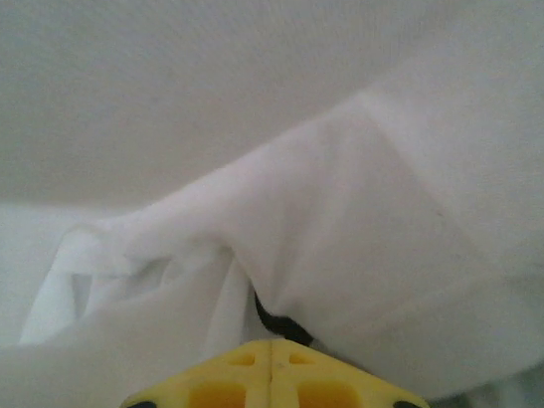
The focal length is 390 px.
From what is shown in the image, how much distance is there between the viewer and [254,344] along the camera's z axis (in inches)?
3.41

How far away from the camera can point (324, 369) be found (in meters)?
0.074

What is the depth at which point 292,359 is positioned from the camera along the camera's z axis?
0.265ft

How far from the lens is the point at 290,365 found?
7.6 cm

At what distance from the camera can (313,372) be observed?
7.3cm

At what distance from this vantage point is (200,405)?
0.233 ft

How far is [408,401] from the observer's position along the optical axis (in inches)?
2.49
